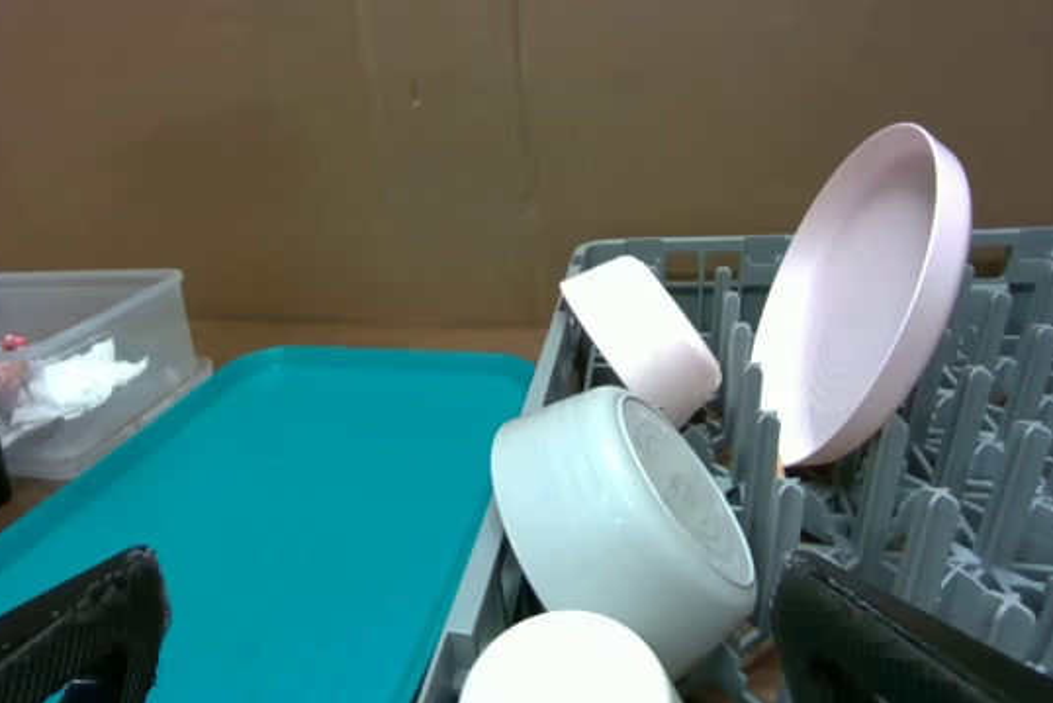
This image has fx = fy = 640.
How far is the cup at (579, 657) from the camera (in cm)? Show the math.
True span ≈ 4.7 cm
Endpoints: (478, 657), (656, 657)
Span in pixels = 656 − 478 = 178 px
Distance = focal length × true span ÷ span in pixels = 640 × 4.7 ÷ 178 = 16.9 cm
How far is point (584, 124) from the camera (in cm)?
55.4
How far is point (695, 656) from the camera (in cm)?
21.0
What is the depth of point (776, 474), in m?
0.301
